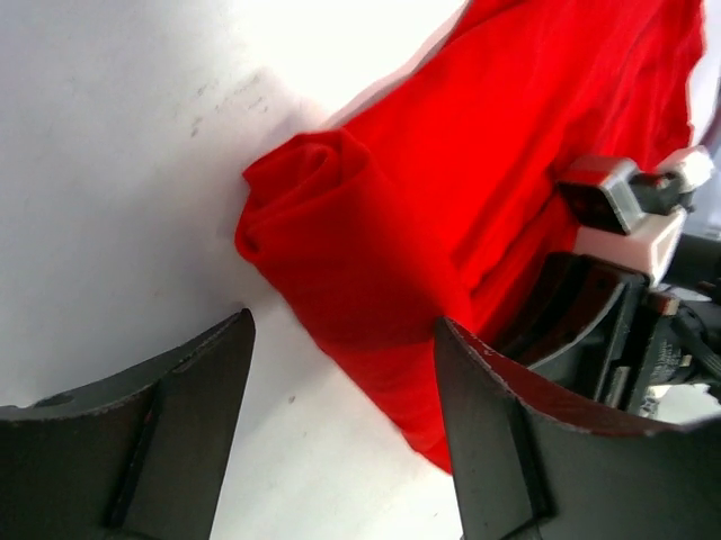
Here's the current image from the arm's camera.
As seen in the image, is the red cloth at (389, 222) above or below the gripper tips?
above

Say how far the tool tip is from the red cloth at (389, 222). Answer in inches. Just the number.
1.6

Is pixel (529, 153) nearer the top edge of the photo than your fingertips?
yes

